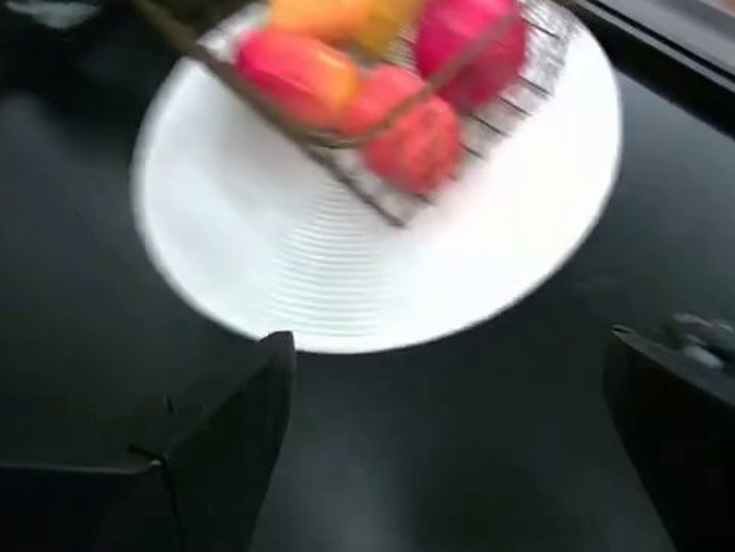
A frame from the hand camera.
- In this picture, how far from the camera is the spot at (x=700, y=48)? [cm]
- 32.7 cm
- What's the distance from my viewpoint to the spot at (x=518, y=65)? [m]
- 0.320 m
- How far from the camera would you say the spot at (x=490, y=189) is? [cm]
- 32.9 cm
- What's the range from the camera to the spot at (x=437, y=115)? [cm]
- 28.9 cm
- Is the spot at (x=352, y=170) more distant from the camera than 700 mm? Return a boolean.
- false
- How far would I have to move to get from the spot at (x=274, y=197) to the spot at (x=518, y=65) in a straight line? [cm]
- 19.1 cm
